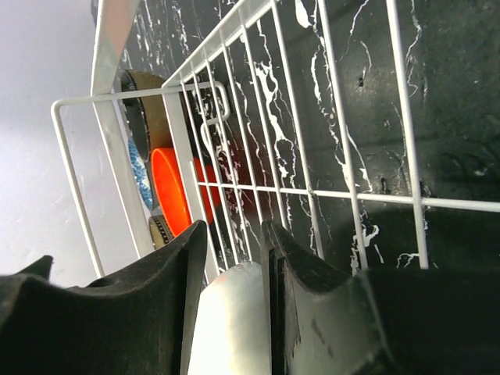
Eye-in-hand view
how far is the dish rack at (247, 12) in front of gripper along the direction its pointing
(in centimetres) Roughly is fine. Approx. 6 centimetres
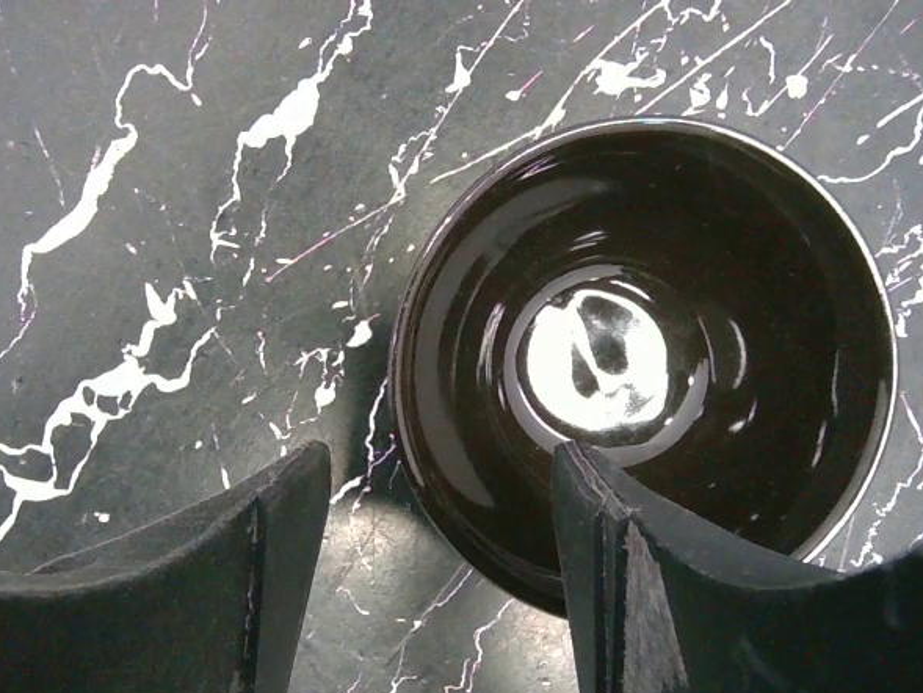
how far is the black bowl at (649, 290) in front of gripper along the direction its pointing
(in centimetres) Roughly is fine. Approx. 5 centimetres
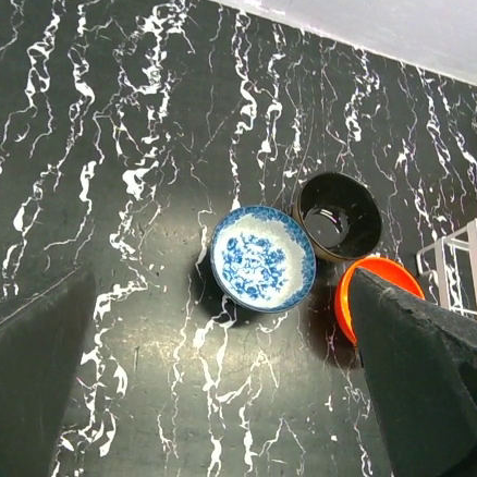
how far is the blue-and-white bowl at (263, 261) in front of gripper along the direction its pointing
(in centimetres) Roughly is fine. Approx. 20 centimetres
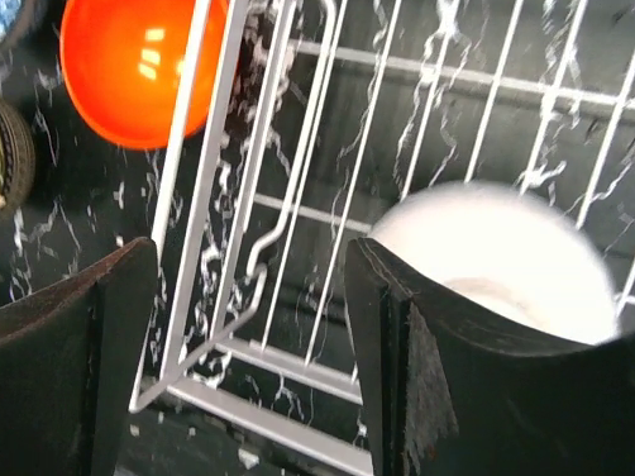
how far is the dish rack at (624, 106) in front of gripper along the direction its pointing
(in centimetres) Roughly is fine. Approx. 11 centimetres
